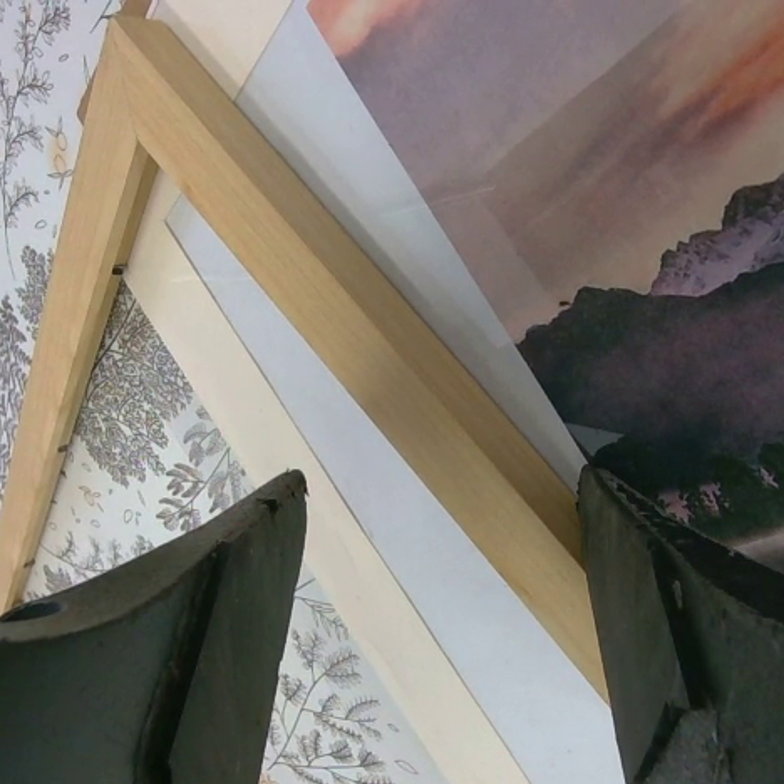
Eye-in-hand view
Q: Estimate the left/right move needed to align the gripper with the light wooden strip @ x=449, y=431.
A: right: 0.002 m
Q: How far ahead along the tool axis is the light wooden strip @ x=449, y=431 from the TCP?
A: ~0.012 m
